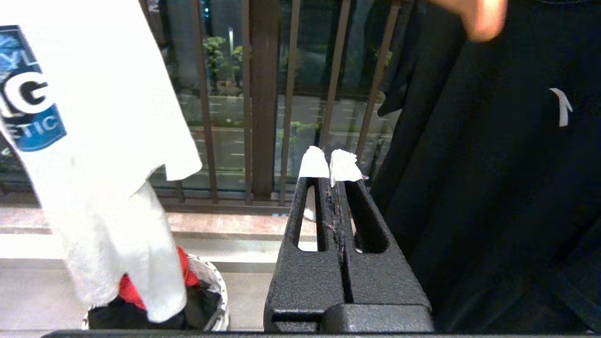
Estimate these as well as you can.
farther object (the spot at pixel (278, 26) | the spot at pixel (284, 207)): The spot at pixel (284, 207)
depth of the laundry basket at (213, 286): 88 cm
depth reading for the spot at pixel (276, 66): 86 cm
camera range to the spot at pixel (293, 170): 111 cm
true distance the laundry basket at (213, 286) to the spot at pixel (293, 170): 47 cm
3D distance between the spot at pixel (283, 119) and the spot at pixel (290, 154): 14 cm
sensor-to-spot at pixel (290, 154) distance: 107 cm
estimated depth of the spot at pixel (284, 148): 105 cm
